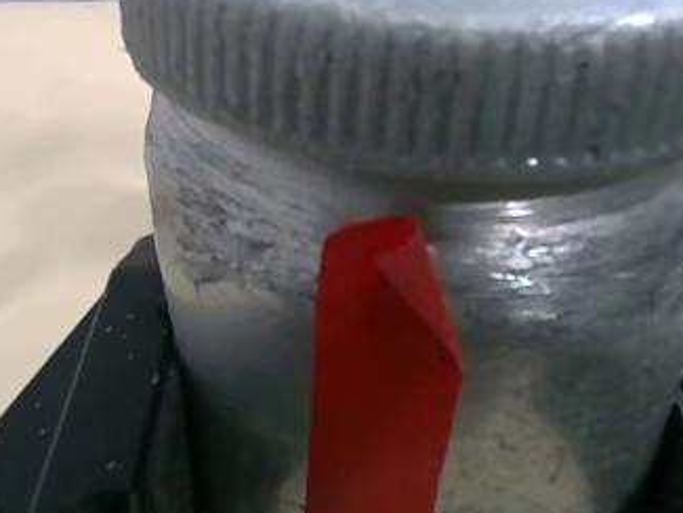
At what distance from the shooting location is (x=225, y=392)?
0.064 metres

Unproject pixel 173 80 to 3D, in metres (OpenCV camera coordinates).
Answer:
(-0.012, -0.012, 0.056)

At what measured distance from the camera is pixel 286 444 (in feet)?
0.209

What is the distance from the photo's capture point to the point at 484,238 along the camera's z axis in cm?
5.4

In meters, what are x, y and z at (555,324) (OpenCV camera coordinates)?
(0.014, 0.005, 0.056)

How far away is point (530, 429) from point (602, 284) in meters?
0.012

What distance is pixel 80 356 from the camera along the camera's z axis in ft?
0.222

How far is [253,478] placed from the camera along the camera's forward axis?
67 millimetres

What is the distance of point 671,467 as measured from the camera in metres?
0.066

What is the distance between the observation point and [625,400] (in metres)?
0.061

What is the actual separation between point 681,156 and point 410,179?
1.8 centimetres

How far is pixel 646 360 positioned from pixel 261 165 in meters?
0.031

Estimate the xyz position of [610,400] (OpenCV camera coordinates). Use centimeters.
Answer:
(1.9, 1.0, 6.0)

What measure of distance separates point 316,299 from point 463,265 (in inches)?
0.41

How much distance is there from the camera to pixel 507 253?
0.179ft

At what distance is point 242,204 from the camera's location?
0.187ft

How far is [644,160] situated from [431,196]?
1.4cm

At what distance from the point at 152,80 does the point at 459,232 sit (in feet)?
0.079
